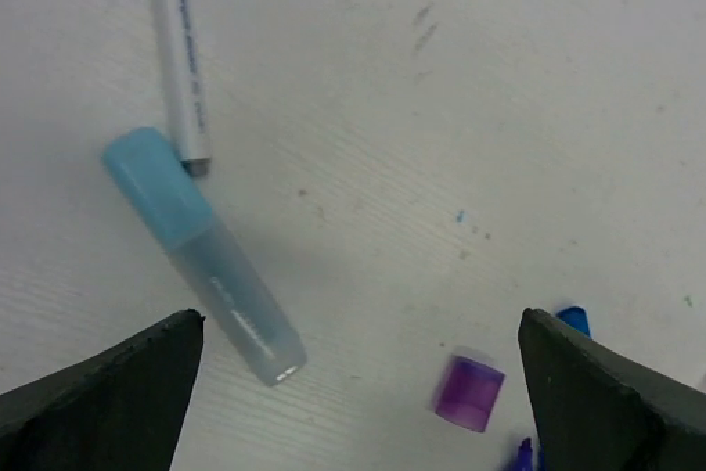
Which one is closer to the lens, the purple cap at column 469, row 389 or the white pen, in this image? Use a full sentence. When the purple cap at column 469, row 389 and the white pen are compared by distance to the camera, the closer is the white pen.
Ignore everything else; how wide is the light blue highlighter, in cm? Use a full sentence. Side to side, the width of the light blue highlighter is about 2.5 cm.
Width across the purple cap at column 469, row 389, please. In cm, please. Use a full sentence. The width of the purple cap at column 469, row 389 is 2.6 cm.
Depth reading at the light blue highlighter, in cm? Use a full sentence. The light blue highlighter appears at a camera distance of 20.0 cm.
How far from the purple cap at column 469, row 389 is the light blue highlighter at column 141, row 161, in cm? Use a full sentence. The estimated distance from the purple cap at column 469, row 389 to the light blue highlighter at column 141, row 161 is 17.7 cm.
